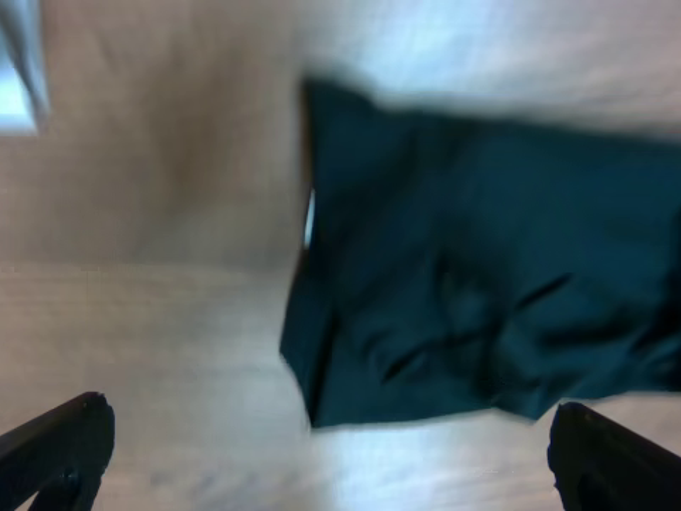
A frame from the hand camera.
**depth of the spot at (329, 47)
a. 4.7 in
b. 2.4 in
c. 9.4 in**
c

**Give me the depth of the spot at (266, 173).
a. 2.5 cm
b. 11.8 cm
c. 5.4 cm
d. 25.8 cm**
d

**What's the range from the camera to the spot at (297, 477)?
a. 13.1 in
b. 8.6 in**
a

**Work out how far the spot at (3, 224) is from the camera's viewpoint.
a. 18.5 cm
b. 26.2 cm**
b

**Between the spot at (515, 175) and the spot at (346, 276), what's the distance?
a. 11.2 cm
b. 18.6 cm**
a

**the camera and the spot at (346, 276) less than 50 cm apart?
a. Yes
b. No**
a

